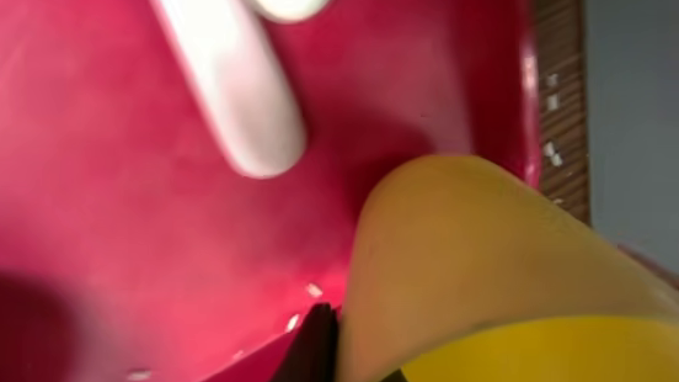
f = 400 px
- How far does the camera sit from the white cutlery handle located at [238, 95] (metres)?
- Roughly 0.100 m.
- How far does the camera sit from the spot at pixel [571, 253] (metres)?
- Roughly 0.070 m.
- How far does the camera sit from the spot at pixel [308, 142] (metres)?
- Roughly 0.121 m.
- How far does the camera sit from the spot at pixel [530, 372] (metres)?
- Roughly 0.109 m.
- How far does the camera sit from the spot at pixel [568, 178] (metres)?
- Roughly 0.177 m.
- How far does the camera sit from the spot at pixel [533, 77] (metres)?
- Roughly 0.133 m.
